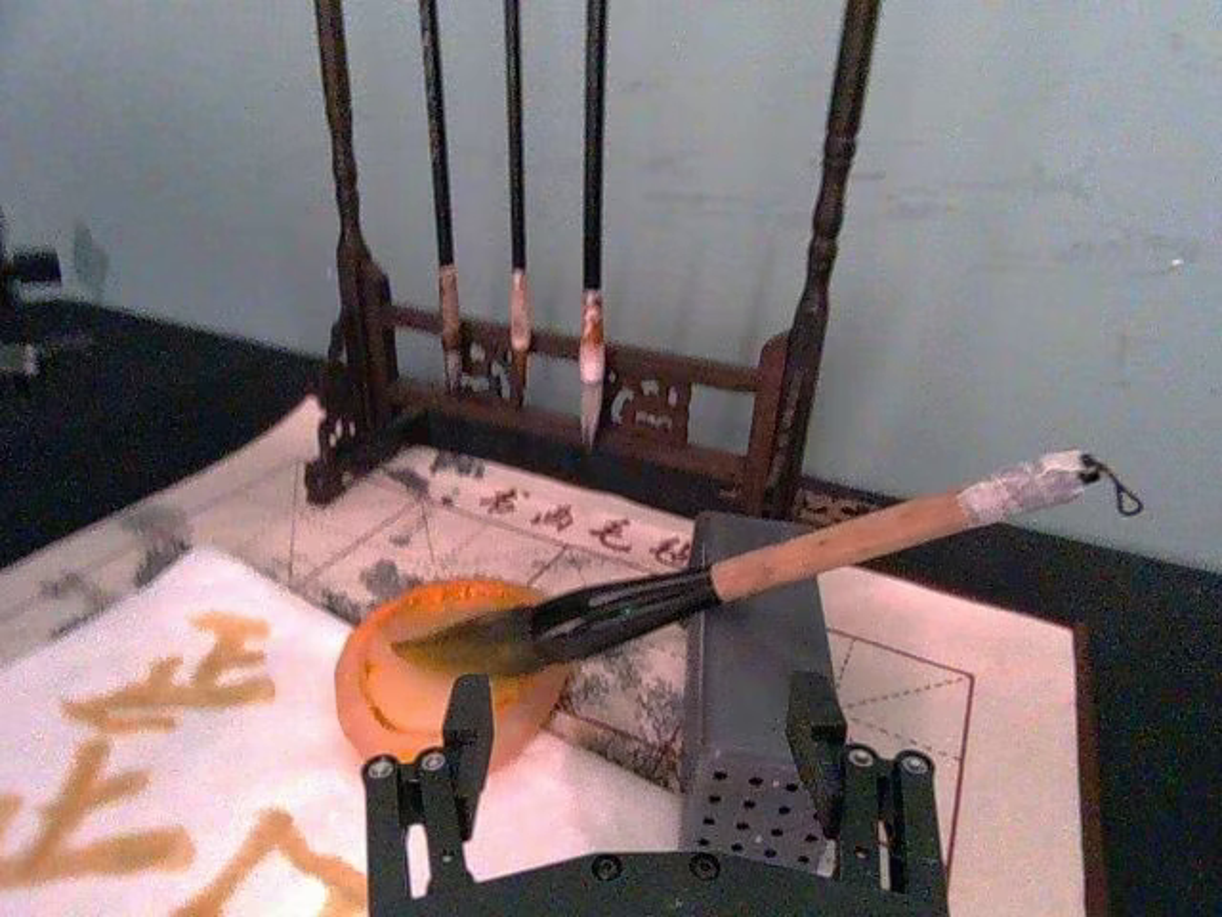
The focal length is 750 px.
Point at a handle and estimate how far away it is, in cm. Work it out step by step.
Location: (1054, 478)
Opposite edges: (715, 590), (1090, 467)
Size in the image = sqrt((1090 - 715)^2 + (590 - 467)^2) = 395 px
Physical size: about 11.6 cm
Distance = focal length * physical size / size in the image = 750 * 11.6 / 395 = 22.0 cm
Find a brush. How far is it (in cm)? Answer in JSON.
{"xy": [520, 640], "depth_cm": 28.9}
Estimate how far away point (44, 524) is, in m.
0.420
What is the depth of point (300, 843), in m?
0.251
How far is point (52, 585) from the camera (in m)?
0.372
